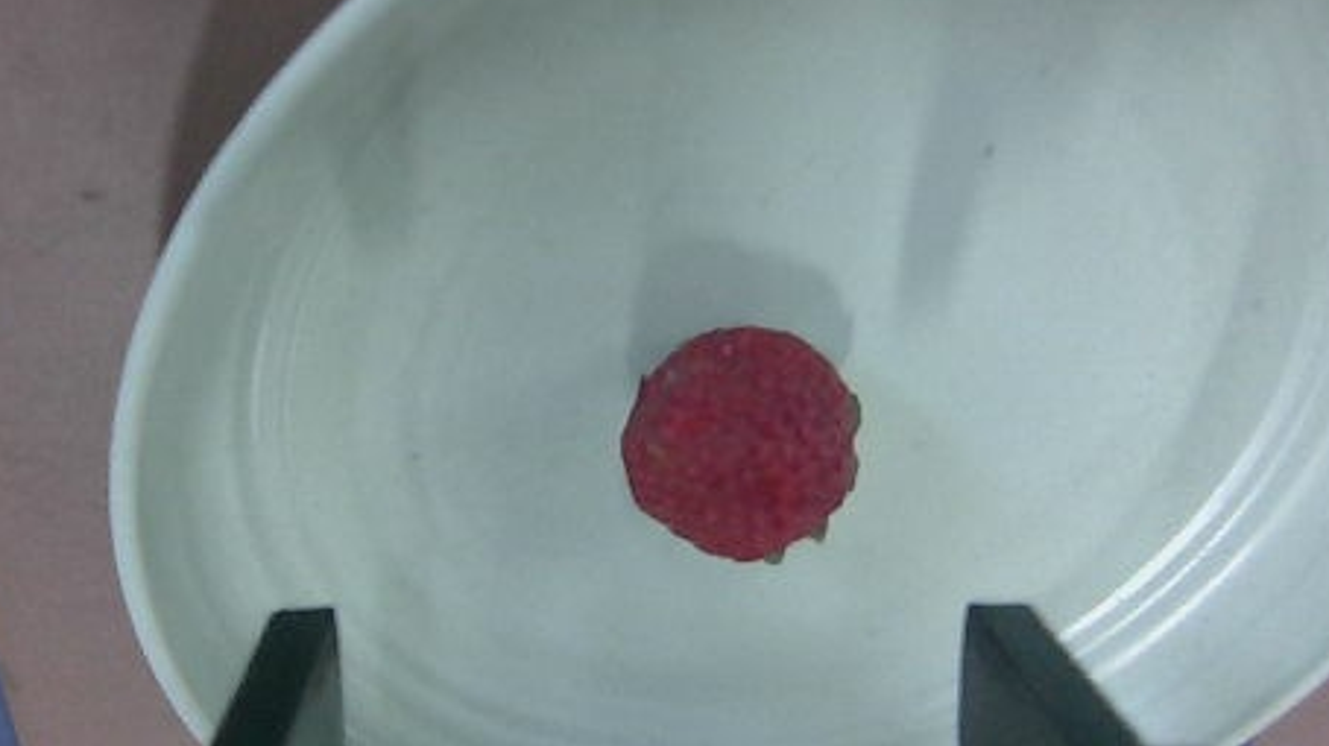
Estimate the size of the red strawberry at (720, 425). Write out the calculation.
True size ≈ 3.4 cm
Opposite edges: (644, 378), (840, 500)
Size in the image = √((840 - 644)² + (500 - 378)²) = 231 px
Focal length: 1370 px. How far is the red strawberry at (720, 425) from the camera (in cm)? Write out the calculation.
Distance from the camera = focal length × true size / size in the image = 1370 × 3.4 / 231 = 20.2 cm
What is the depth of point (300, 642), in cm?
13.8
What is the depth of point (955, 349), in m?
0.199
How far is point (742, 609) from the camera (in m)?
0.222
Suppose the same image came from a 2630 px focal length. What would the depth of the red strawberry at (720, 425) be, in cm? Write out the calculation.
Distance from the camera = focal length × true size / size in the image = 2630 × 3.4 / 231 = 38.7 cm
